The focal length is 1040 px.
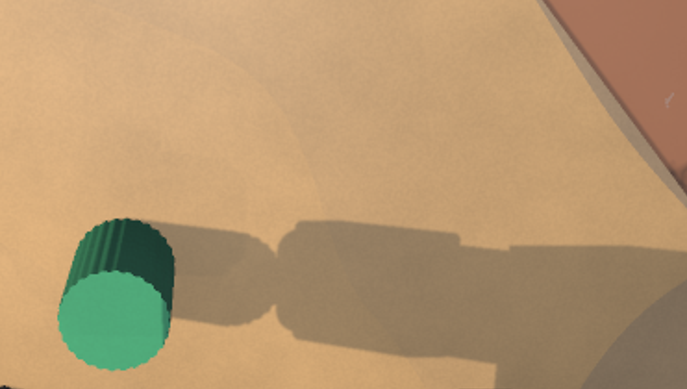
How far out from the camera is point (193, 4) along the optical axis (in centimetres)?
21.6

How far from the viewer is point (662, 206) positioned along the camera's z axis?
245mm

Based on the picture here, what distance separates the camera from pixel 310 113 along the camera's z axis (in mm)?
227

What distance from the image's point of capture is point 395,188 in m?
0.235

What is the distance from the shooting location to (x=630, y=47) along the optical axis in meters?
0.232

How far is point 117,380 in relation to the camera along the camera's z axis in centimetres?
24.5

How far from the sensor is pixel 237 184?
23.1 centimetres
